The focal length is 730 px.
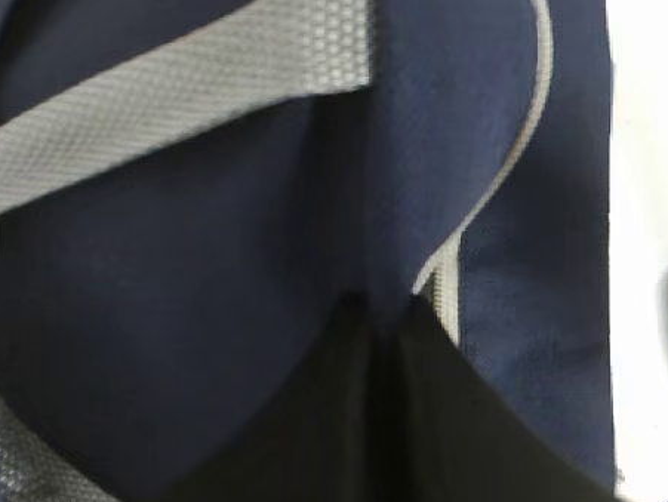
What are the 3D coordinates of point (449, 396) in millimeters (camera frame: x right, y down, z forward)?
(14, 17, 87)

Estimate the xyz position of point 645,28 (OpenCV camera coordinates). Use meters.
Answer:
(0.210, -0.150, 0.474)

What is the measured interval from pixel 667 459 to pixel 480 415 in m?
0.51

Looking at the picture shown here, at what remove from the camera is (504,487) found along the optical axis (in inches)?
2.65

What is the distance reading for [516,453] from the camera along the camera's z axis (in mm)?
74

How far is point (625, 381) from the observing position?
0.49 metres

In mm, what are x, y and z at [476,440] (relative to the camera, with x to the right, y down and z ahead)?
(15, 20, 77)

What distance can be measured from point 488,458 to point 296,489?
0.02m

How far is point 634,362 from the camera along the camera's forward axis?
499 millimetres

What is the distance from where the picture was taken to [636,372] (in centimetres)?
50.1

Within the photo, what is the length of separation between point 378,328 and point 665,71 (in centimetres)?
46.3

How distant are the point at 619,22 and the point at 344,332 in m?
0.43

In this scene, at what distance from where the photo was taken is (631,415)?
50.2 cm

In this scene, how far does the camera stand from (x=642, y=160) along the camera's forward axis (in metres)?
0.48

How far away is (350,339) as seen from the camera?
0.328 ft

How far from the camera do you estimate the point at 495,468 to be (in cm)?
7.1
